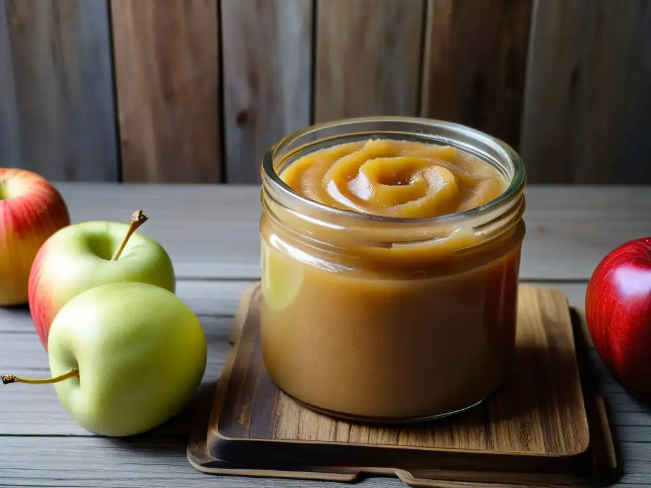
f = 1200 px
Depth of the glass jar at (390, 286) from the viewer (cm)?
The camera is 45.4 centimeters from the glass jar at (390, 286).
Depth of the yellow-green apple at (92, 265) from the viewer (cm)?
The camera is 52.2 centimeters from the yellow-green apple at (92, 265).
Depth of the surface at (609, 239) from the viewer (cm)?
The camera is 65.3 centimeters from the surface at (609, 239).
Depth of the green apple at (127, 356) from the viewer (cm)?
The camera is 46.6 centimeters from the green apple at (127, 356).
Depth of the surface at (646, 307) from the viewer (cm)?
The camera is 48.5 centimeters from the surface at (646, 307).
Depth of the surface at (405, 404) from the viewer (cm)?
The camera is 47.5 centimeters from the surface at (405, 404).
